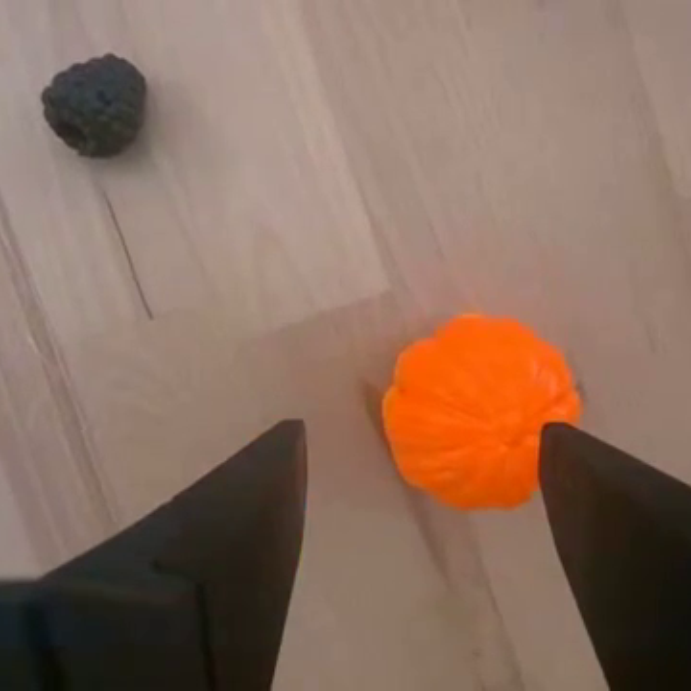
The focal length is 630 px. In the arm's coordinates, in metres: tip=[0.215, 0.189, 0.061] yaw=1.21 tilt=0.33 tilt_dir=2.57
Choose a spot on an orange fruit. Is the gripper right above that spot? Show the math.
Orange fruit: at (480, 411)
Spot straight below the gripper: (405, 410)
Gap right in the picture ≈ 0.018 m
Gap up in the picture ≈ 0.000 m
Picture right, in the arm's axes = (cos(yaw), sin(yaw)) = (cos(1.21), sin(1.21)) = (0.353, 0.936)
Picture up, in the arm's axes = (-sin(yaw), cos(yaw)) = (-0.936, 0.353)
Move = gap right × picture right + gap up × picture up = 0.018 × (0.353, 0.936) + 0.000 × (-0.936, 0.353) = (0.006, 0.017) m
Goal = tip + move = (0.215, 0.189) + (0.006, 0.017) = (0.221, 0.206) m
Distance to move = √(0.006² + 0.017²) = 0.018 m
Lined up (within 0.02 m)? 0.018 < 0.02, so yes
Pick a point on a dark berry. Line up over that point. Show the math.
Dark berry: at (95, 102)
Spot straight below the gripper: (405, 410)
Gap right in the picture ≈ -0.077 m
Gap up in the picture ≈ 0.076 m
Picture right, in the arm's axes = (cos(yaw), sin(yaw)) = (cos(1.21), sin(1.21)) = (0.353, 0.936)
Picture up, in the arm's axes = (-sin(yaw), cos(yaw)) = (-0.936, 0.353)
Move = gap right × picture right + gap up × picture up = -0.077 × (0.353, 0.936) + 0.076 × (-0.936, 0.353) = (-0.098, -0.045) m
Goal = tip + move = (0.215, 0.189) + (-0.098, -0.045) = (0.117, 0.144) m
Distance to move = √((-0.098)² + (-0.045)²) = 0.108 m
Lined up before moving (within 0.02 m)? 0.108 ≥ 0.02, so no
